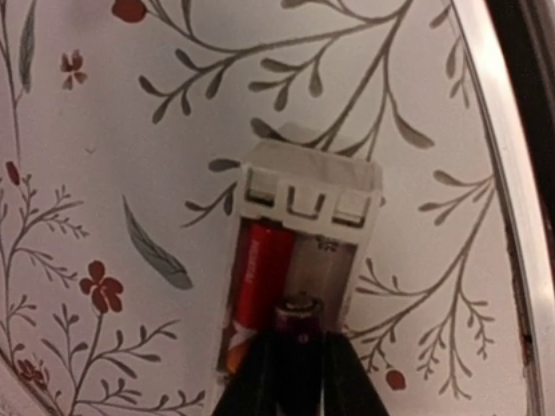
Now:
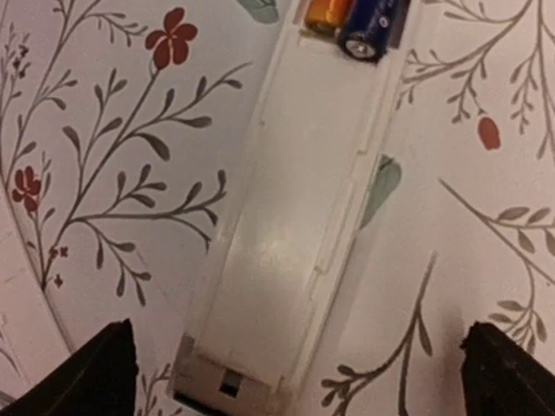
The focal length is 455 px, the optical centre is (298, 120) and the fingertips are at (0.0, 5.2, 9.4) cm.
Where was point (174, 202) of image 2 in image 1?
[151, 403]
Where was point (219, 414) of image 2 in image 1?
out of view
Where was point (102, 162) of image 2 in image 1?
[84, 370]
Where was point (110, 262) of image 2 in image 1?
out of view
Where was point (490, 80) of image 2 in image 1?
[399, 343]
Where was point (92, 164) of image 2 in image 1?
[77, 370]
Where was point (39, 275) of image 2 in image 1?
out of view
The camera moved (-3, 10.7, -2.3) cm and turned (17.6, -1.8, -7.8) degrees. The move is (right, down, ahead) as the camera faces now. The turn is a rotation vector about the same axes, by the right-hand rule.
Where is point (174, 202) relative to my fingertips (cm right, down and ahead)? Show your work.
Same point in image 1: (151, 403)
Lens distortion: too large to triangulate
Estimated depth ≈ 12.4 cm
Right of the camera = (x - centre x) · depth / focal length = (174 - 298) · 12.4 / 455 = -3.4 cm
Down from the camera = (y - centre y) · depth / focal length = (202 - 120) · 12.4 / 455 = 2.2 cm
Offset = (right, down, depth) - fingertips = (-3.4, 2.2, 12.4) - (0.0, 5.2, 9.4) = (-3.4, -3.0, 3.0) cm
Between the fingers? no
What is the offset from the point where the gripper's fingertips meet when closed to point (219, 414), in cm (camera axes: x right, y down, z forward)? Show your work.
Same point in image 1: out of view, so can't triangulate
Estimated depth ≈ 8.8 cm
Right of the camera ≈ -1.8 cm
Down from the camera ≈ 6.7 cm
Offset = (right, down, depth) - fingertips = (-1.8, 6.7, 8.8) - (0.0, 5.2, 9.4) = (-1.8, 1.5, -0.6) cm
Between the fingers? maybe
